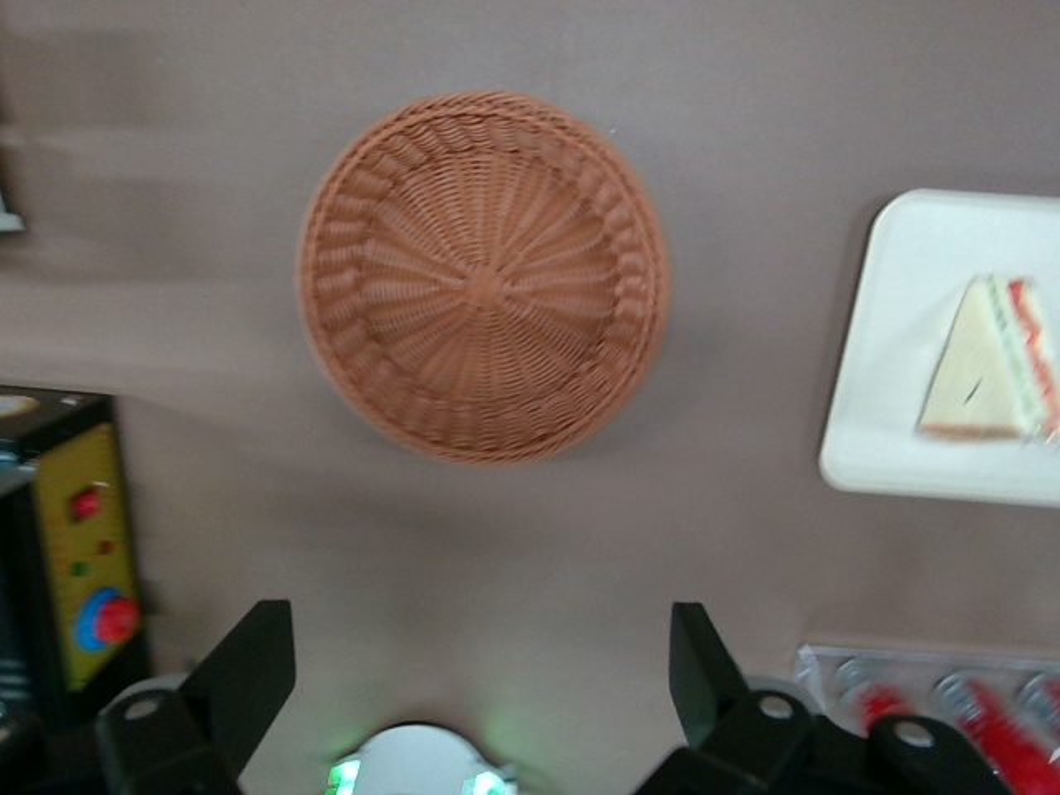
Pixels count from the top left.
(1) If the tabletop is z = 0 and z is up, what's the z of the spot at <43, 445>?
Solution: 92 mm
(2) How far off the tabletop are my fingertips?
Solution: 425 mm
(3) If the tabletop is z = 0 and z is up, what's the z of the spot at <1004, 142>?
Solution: 0 mm
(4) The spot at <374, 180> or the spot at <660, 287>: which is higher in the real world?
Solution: the spot at <660, 287>
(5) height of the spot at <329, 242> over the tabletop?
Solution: 42 mm
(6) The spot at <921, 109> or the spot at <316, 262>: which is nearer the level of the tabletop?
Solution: the spot at <921, 109>
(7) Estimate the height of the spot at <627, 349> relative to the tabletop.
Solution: 43 mm
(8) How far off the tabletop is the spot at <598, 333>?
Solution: 16 mm
